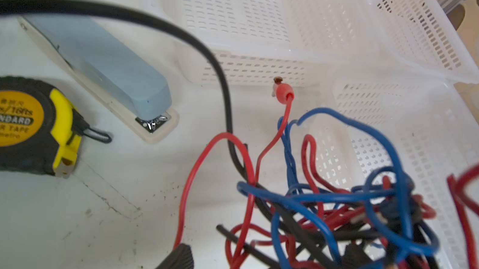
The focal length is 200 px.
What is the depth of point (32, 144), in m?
0.151
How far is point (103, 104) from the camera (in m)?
0.205
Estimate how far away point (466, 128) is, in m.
0.298
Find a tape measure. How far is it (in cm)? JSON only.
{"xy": [32, 124], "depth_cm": 15.3}
